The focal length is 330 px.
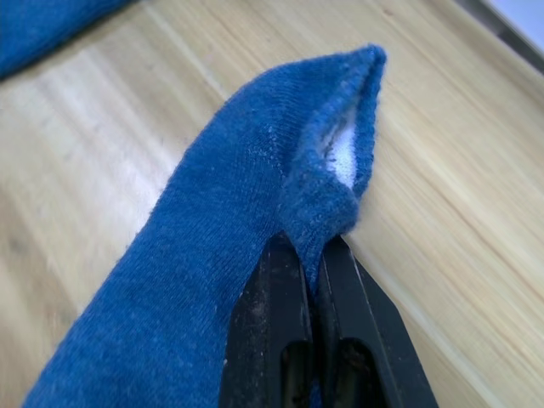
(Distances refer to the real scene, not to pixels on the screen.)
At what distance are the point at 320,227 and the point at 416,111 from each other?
0.250 ft

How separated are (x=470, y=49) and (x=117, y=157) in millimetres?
147

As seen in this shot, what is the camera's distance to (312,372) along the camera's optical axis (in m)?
0.061

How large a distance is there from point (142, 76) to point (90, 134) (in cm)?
3.2

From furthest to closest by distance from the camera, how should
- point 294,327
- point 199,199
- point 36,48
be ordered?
point 36,48, point 199,199, point 294,327

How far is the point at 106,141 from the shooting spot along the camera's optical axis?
0.407 feet

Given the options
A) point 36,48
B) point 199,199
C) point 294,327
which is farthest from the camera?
point 36,48

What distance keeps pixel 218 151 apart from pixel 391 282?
70 mm

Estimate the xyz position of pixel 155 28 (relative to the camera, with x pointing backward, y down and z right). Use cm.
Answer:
(-14.0, -7.4, -5.1)

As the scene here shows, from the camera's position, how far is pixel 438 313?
0.347ft

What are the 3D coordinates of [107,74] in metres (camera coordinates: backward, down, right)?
(-0.134, -0.052, -0.068)

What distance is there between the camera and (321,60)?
0.113m

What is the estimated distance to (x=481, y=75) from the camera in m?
0.133

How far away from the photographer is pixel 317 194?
0.084 meters

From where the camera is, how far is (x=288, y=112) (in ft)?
0.347

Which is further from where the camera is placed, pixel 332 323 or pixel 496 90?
pixel 496 90

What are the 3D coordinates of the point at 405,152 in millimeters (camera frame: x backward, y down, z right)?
(-121, -18, 48)

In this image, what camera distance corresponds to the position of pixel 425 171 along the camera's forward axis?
4.69 inches

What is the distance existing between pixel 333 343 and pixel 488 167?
3.87 inches

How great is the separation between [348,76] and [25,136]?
0.121 meters

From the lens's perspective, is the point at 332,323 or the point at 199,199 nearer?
the point at 332,323

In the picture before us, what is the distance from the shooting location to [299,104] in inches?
4.20

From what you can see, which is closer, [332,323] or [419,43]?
[332,323]
